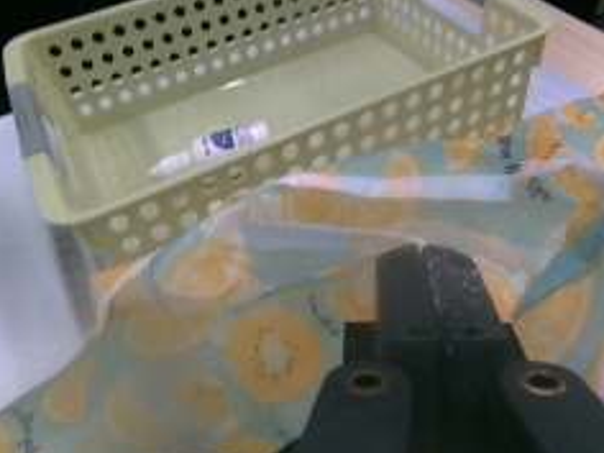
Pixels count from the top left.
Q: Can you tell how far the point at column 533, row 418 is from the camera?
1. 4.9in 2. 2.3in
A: 2
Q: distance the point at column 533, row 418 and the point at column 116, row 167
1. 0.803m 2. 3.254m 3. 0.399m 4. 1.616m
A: 3
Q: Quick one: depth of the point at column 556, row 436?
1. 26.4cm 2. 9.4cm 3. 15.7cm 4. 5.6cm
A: 4
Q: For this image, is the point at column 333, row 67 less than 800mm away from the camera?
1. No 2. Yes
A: 2
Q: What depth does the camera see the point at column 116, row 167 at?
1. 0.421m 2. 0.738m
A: 1
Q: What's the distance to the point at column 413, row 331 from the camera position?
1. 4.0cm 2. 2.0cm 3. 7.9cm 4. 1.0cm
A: 3
